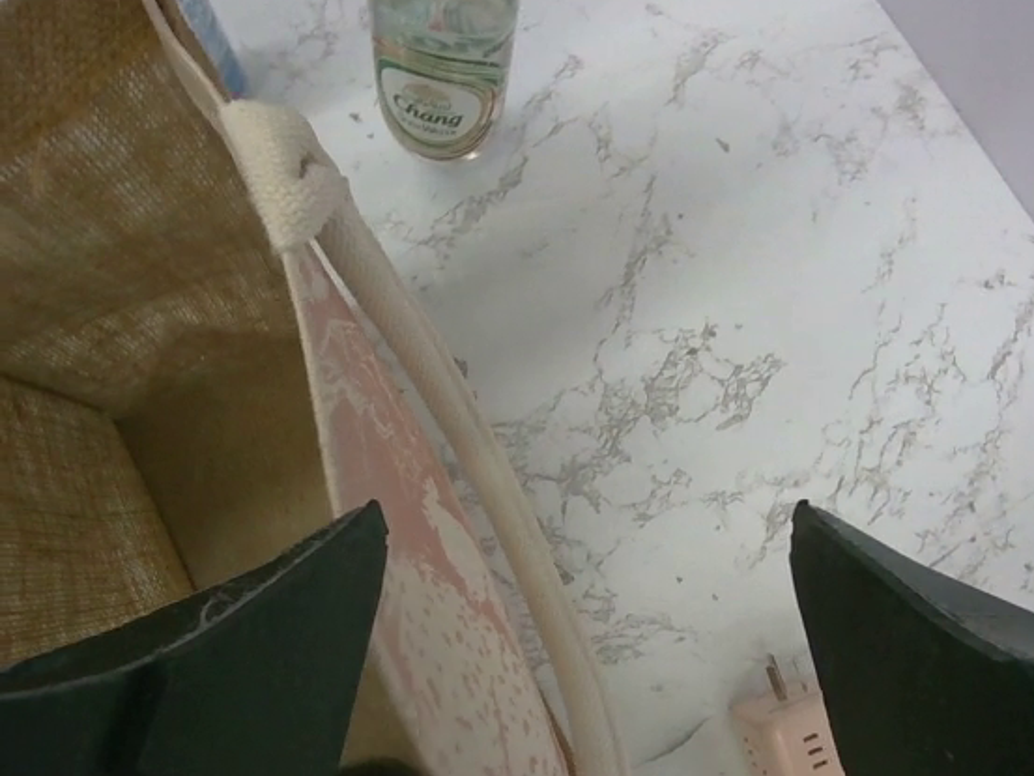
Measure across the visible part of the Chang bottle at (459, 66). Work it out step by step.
Real size ≈ 5.9 cm
Edge pixels: (374, 66), (509, 66)
Size in pixels = 509 − 374 = 135 px
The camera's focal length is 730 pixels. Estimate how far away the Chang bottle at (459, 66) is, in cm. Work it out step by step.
Depth = focal length × real size ÷ size in pixels = 730 × 5.9 ÷ 135 = 31.9 cm
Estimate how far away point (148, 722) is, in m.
0.071
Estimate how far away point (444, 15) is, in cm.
29.0
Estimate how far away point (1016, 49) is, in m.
0.454
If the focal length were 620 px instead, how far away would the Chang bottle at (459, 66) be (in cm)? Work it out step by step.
Depth = focal length × real size ÷ size in pixels = 620 × 5.9 ÷ 135 = 27.1 cm
